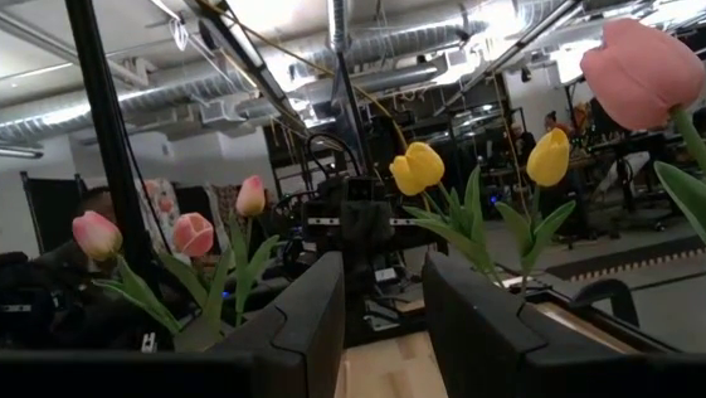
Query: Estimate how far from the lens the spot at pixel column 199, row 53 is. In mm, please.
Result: 4416
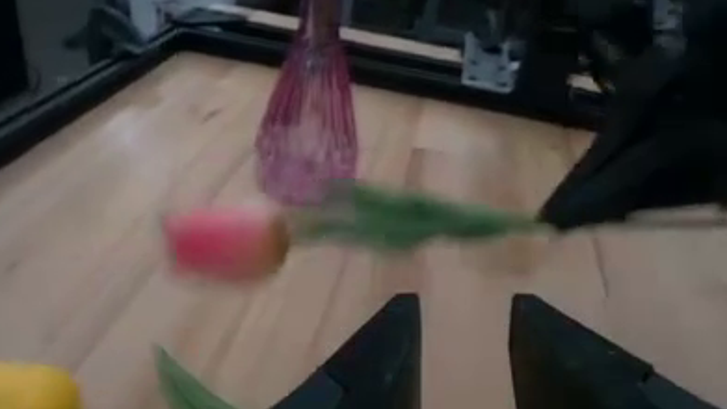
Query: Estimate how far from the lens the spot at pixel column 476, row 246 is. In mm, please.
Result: 390
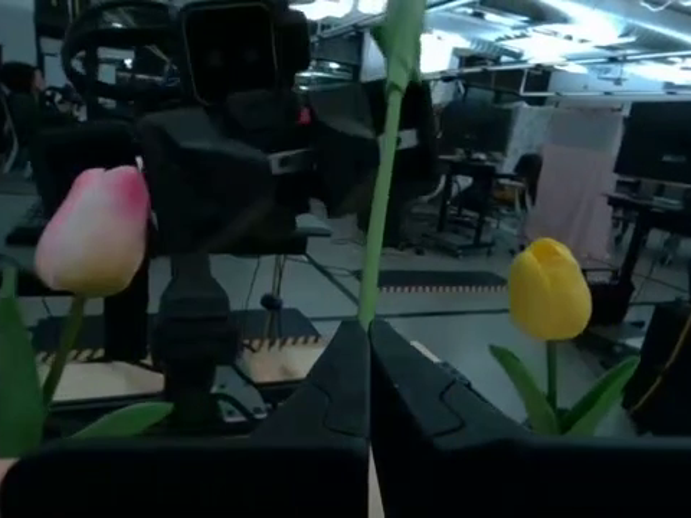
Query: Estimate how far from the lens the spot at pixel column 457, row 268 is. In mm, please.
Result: 4233
